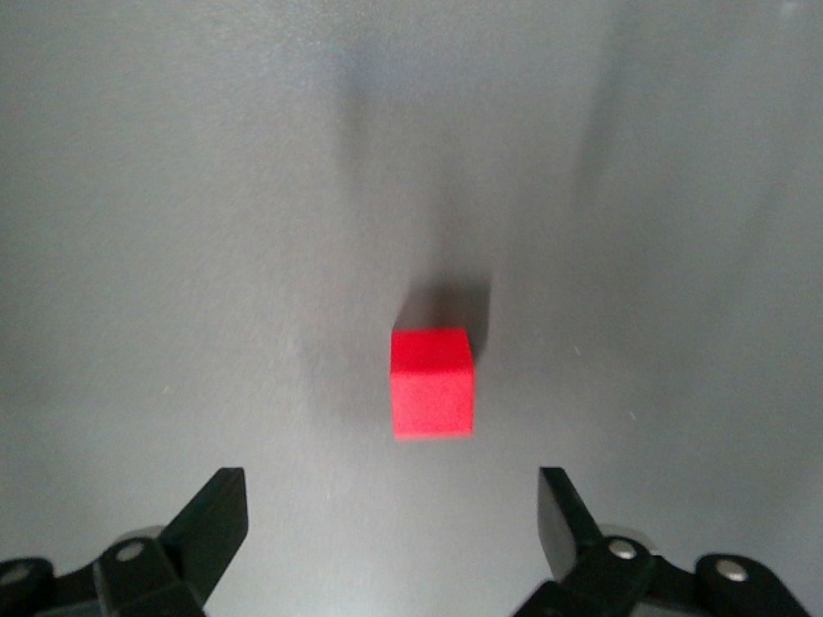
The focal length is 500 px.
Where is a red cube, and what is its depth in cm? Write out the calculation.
Pixel: (432, 365)
Opposite edges: (430, 330), (434, 438)
Size in pixels = √((434 − 430)² + (438 − 330)²) = 108 px
Actual size ≈ 4.9 cm
Depth = focal length × actual size ÷ size in pixels = 500 × 4.9 ÷ 108 = 22.7 cm
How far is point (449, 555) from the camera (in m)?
0.312
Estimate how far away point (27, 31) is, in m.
0.173
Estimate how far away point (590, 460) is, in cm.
27.8
